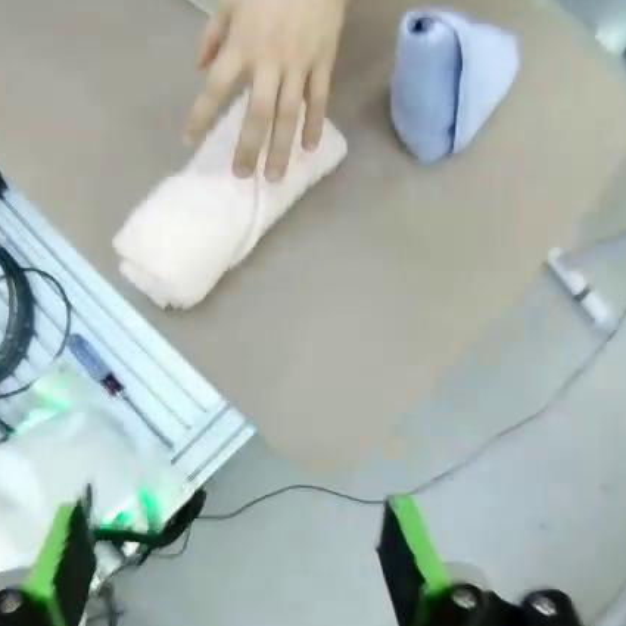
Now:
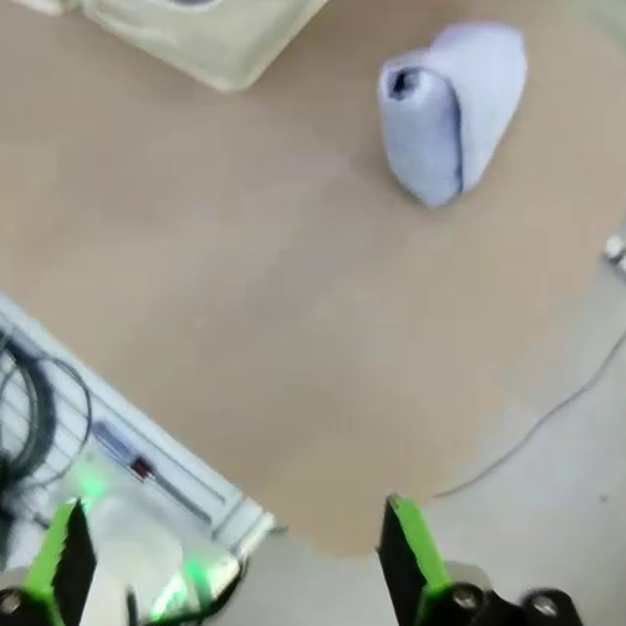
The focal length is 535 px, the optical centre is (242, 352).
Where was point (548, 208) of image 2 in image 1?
[525, 182]
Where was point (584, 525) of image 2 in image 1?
[521, 549]
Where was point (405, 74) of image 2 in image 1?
[423, 20]
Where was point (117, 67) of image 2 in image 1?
[161, 7]
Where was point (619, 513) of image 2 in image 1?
[557, 542]
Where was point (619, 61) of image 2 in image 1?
[602, 76]
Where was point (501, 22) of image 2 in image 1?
[502, 27]
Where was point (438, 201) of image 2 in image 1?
[429, 156]
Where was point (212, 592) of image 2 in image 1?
[164, 518]
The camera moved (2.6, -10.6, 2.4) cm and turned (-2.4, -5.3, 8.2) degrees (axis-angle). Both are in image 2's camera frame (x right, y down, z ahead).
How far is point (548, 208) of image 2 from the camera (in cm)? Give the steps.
In image 1: (525, 182)
Lens distortion: too large to triangulate
Depth by eye ≈ 42.1 cm
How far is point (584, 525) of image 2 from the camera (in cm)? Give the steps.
In image 1: (521, 549)
Lens distortion: too large to triangulate
Depth by eye ≈ 127.8 cm
